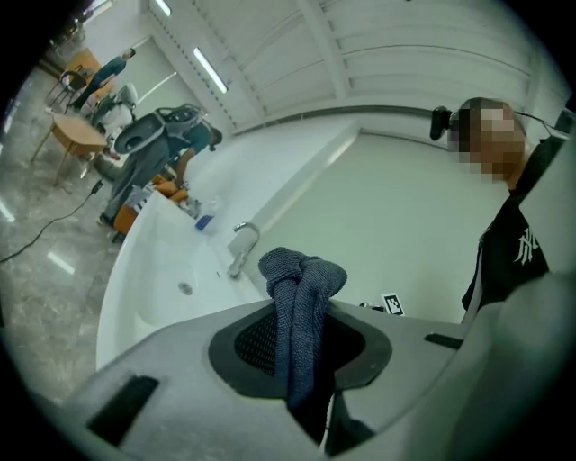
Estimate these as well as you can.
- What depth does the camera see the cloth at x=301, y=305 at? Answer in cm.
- Approx. 7.6 centimetres.
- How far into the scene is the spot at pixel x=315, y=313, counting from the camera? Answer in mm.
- Approx. 75 millimetres.
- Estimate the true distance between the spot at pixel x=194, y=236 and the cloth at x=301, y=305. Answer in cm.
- Approx. 88.9 centimetres.
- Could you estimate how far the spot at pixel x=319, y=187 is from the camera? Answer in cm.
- Approx. 106.7 centimetres.
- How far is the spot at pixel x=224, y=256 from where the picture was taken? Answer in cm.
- Approx. 73.9 centimetres.
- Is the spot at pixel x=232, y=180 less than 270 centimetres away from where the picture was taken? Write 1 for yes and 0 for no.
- 1
